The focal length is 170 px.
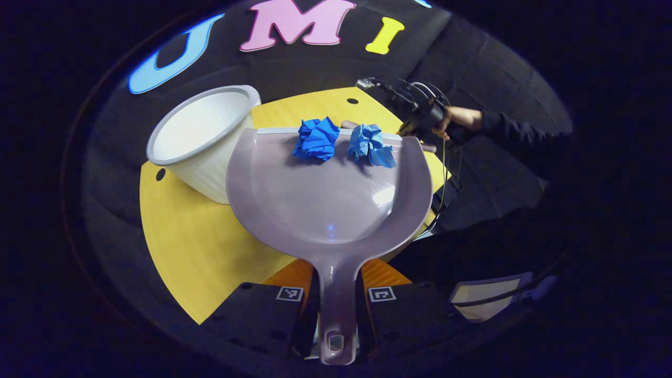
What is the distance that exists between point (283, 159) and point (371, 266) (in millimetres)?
132

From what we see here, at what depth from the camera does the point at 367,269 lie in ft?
0.344

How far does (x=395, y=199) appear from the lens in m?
0.162

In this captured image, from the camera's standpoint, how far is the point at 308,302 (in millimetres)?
70

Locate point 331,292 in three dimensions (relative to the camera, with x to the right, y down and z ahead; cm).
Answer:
(-0.3, 7.6, 9.4)

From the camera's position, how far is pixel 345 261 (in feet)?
0.367

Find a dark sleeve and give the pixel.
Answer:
[520, 136]

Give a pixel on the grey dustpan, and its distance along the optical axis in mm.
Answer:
[326, 194], 155 mm

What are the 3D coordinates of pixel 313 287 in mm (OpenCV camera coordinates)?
(-13, 64, 85)

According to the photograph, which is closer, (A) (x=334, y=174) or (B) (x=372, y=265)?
(B) (x=372, y=265)

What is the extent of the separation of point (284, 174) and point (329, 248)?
86mm

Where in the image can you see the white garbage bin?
[197, 139]

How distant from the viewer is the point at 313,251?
0.403 feet

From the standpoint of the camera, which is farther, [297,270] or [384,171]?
[384,171]

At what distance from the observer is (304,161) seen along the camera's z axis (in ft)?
0.517

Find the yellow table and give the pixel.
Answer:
(199, 247)

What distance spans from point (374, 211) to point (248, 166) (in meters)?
0.131

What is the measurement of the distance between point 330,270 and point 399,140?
16.2cm

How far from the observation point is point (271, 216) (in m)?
0.141

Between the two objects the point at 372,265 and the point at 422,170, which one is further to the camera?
the point at 422,170

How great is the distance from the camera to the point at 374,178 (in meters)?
0.164
